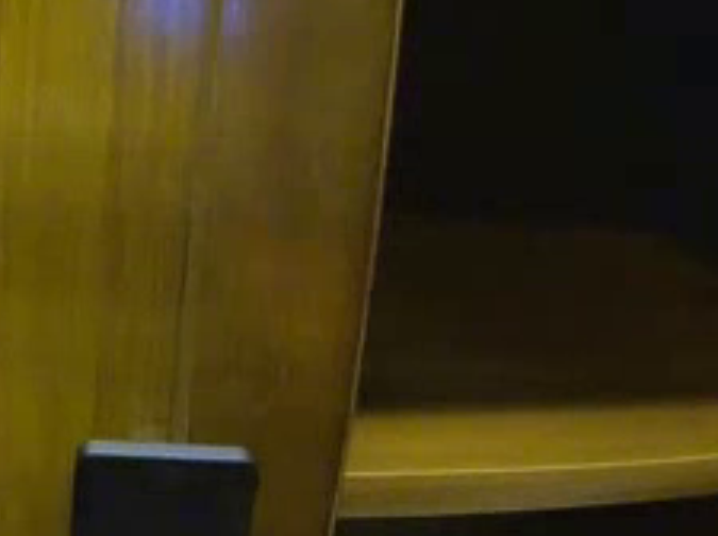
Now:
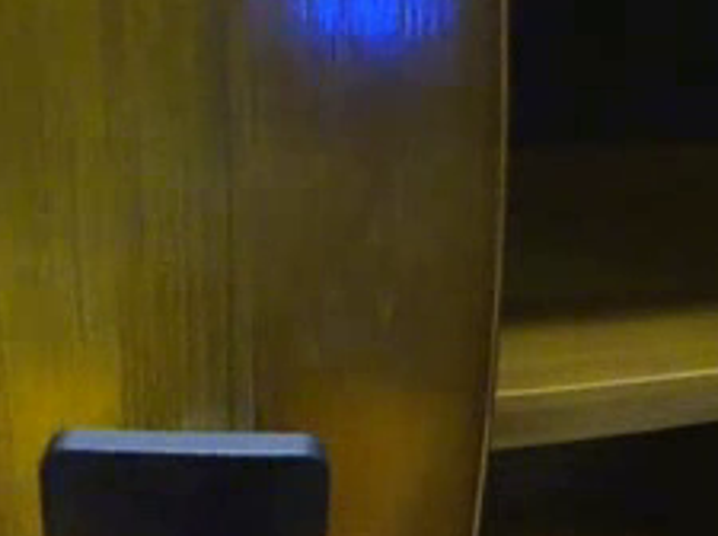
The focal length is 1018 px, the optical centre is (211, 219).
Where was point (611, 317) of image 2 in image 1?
[483, 409]
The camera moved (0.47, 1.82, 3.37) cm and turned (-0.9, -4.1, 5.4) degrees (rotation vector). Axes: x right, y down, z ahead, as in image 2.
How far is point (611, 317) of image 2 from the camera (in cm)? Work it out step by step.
Match in image 1: (483, 409)
Lens distortion: too large to triangulate
Depth ≈ 19.6 cm
